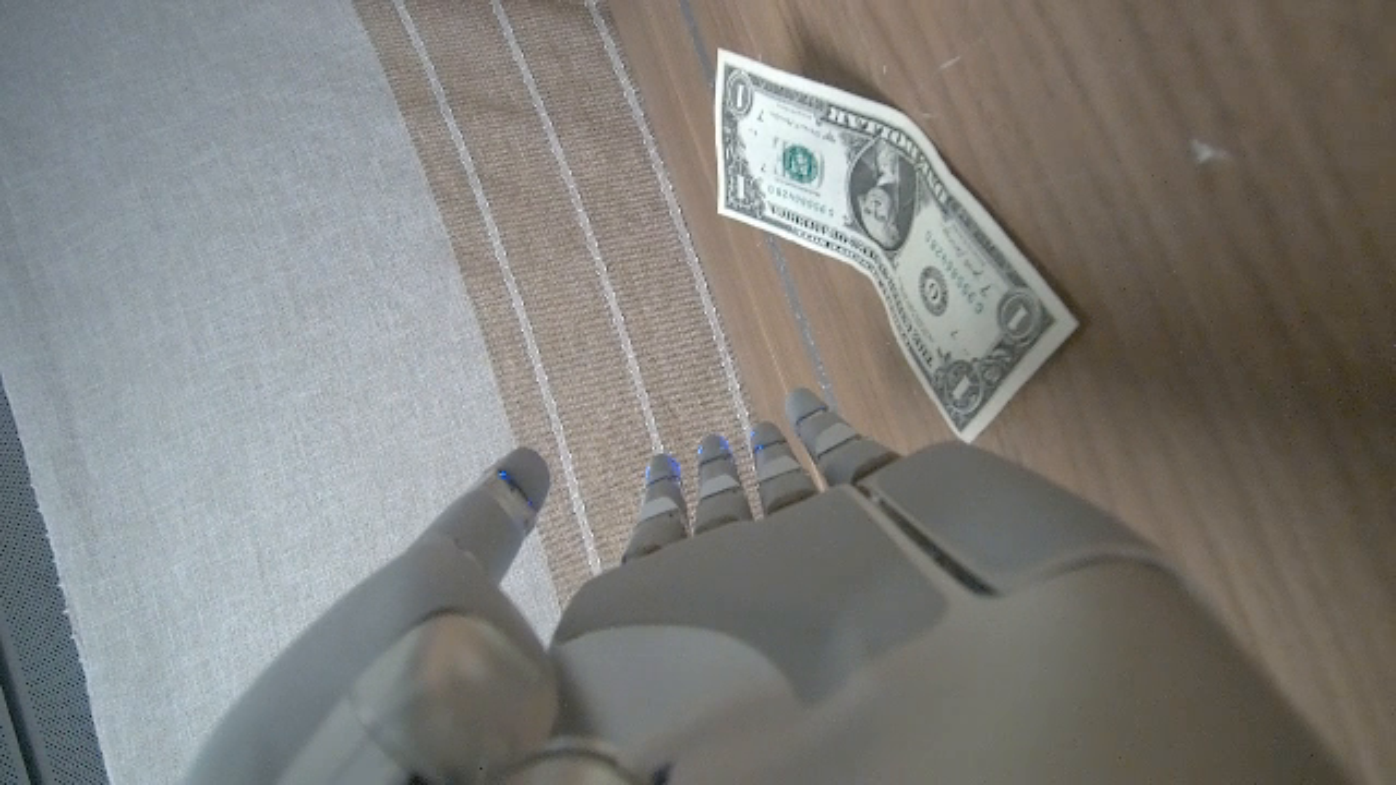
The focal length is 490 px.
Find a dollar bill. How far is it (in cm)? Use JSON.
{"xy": [836, 177], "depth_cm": 18.4}
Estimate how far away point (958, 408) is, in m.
0.169
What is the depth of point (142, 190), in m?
0.593
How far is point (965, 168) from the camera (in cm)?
13.8
